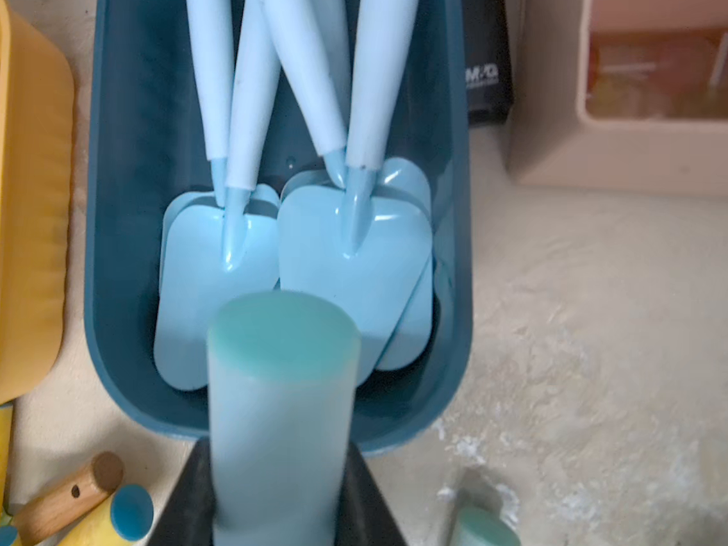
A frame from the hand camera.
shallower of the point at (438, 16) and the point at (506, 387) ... point at (438, 16)
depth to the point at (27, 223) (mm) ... 207
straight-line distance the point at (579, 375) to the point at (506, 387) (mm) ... 31
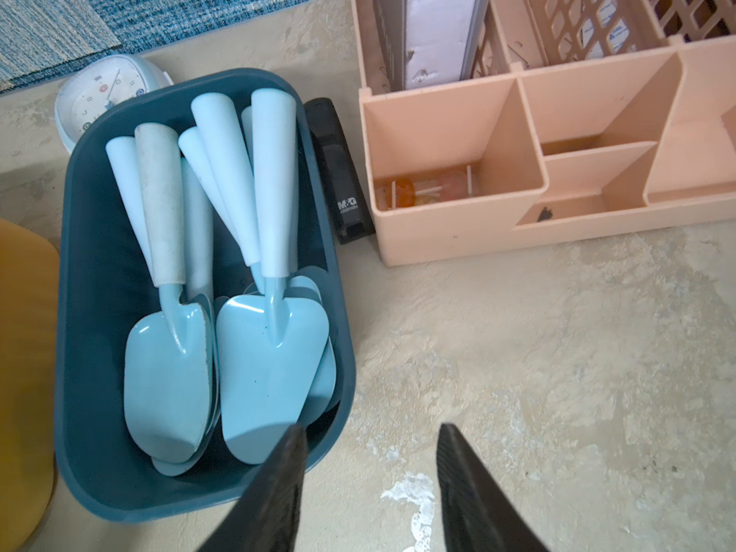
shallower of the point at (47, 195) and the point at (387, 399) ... point at (387, 399)
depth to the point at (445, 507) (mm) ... 90
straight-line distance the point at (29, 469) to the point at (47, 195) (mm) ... 219
